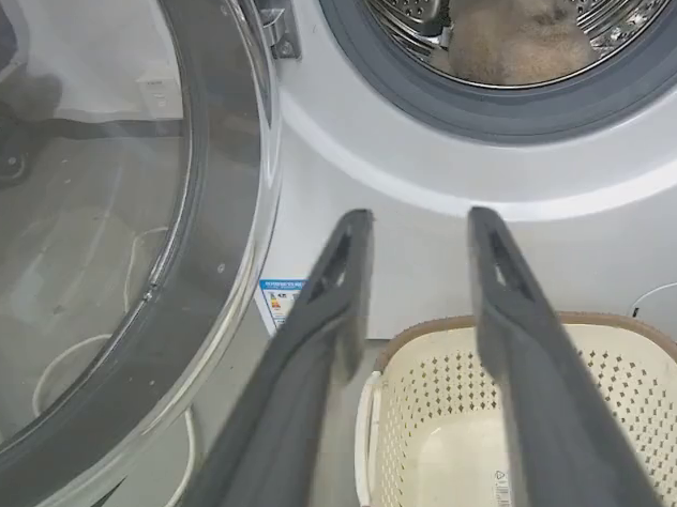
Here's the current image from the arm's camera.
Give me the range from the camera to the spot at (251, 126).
273 millimeters
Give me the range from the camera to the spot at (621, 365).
516 millimeters
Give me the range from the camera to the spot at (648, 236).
483 millimeters
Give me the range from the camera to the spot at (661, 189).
441 millimeters
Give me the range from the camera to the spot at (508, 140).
461 millimeters
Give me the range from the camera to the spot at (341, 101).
468 millimeters
